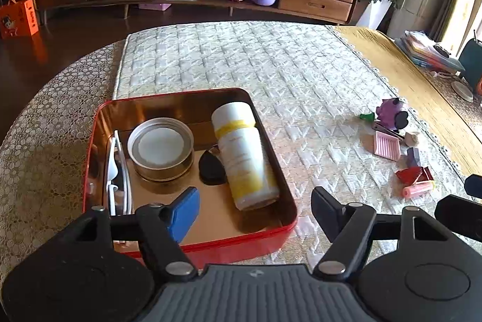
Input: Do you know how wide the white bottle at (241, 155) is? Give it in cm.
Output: I'd estimate 4.4 centimeters.
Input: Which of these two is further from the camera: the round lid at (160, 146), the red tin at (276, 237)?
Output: Farther: the round lid
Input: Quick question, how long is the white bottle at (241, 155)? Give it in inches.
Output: close to 4.3 inches
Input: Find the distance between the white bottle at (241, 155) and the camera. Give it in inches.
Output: Roughly 9.5 inches.
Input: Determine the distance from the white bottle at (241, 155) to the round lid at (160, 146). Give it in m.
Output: Looks like 0.095 meters.
